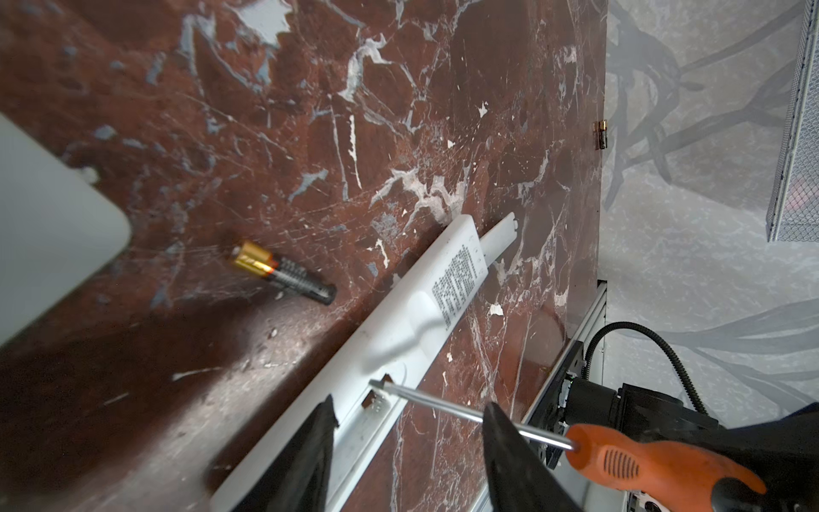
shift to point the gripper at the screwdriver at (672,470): right: 4.6in, then down: 1.9in
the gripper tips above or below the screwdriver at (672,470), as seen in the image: above
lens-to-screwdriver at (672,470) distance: 5.0in
